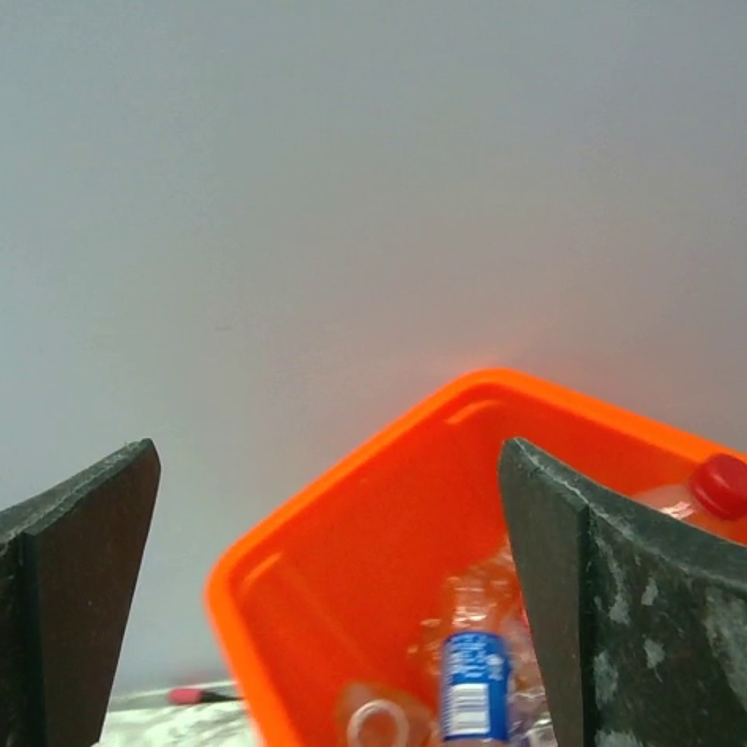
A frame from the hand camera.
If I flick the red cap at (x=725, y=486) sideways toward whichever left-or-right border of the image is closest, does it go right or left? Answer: right
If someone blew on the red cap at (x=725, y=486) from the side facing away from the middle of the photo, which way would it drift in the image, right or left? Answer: left
